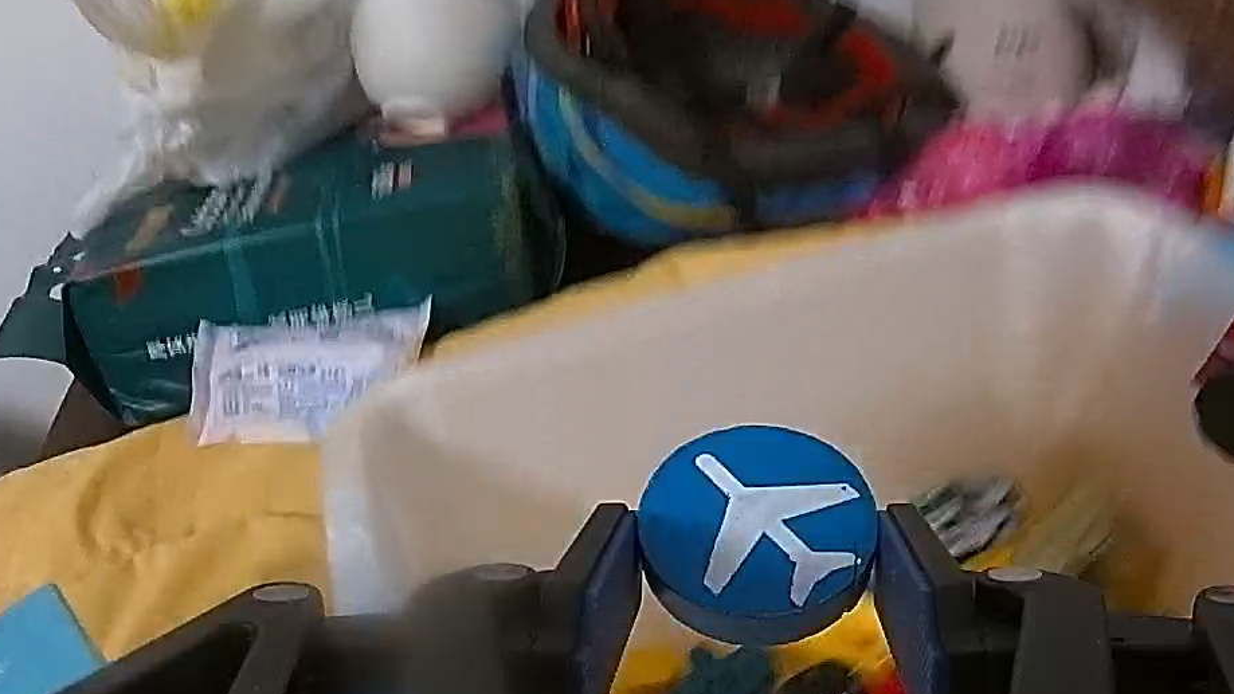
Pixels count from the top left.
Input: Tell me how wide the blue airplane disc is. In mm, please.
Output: 32 mm.
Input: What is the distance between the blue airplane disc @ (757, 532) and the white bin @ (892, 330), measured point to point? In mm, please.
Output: 189 mm.
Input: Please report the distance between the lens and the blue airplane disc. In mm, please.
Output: 128 mm.
